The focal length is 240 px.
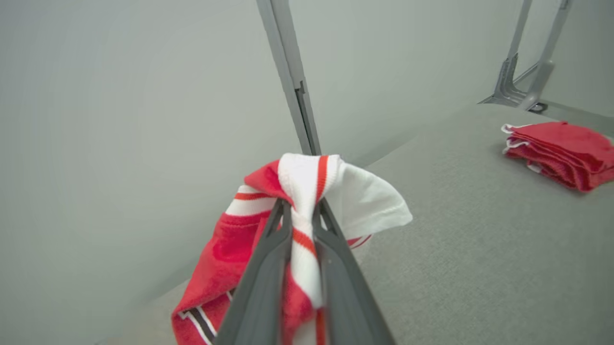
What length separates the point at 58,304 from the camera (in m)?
0.546

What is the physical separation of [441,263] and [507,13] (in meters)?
1.074

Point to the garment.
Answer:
[307,191]

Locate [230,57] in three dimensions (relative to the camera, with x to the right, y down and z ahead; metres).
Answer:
(-0.161, -0.267, 0.486)

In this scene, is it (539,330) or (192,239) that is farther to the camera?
(192,239)

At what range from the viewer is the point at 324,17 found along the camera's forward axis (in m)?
0.547

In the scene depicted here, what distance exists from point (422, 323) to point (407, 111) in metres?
0.771

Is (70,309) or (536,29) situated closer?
(70,309)

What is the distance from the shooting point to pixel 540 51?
3.210ft

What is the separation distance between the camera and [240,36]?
474 mm

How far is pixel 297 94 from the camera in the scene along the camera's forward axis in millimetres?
629

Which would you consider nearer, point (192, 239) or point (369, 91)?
point (192, 239)

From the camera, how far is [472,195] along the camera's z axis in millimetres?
396

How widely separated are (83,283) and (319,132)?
29.11 inches

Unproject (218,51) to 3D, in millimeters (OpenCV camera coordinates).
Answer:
(-179, -270, 468)

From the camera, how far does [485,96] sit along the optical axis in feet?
3.528

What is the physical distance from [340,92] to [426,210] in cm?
43.9

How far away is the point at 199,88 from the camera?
0.484 metres
